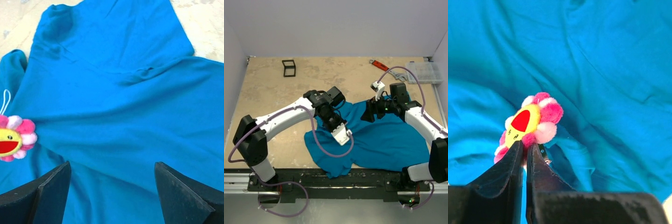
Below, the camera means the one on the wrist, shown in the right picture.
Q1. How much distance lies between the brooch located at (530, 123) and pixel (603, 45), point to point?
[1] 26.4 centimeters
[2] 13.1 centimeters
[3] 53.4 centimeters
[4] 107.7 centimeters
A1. [2] 13.1 centimeters

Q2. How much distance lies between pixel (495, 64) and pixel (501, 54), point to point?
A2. 1.4 centimeters

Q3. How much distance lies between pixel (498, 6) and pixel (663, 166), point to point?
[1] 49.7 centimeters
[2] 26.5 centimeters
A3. [2] 26.5 centimeters

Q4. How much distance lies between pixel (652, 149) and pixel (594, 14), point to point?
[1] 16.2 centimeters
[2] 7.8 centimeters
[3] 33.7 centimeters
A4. [1] 16.2 centimeters

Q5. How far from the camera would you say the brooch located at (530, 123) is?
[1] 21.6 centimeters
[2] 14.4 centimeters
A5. [2] 14.4 centimeters

